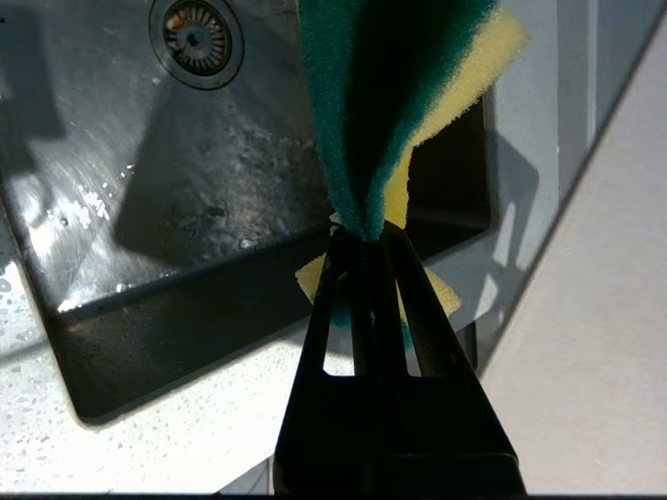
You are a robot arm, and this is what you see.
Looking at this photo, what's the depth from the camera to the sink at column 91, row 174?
46.5 centimetres
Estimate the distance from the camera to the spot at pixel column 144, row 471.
31.0 centimetres
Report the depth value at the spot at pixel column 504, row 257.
60.9 centimetres
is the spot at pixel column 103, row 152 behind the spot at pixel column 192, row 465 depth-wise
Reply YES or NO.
YES
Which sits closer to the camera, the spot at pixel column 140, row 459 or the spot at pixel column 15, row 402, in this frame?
the spot at pixel column 15, row 402
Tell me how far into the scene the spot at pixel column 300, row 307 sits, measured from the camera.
42.6 centimetres
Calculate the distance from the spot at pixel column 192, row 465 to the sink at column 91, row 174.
31.1 centimetres
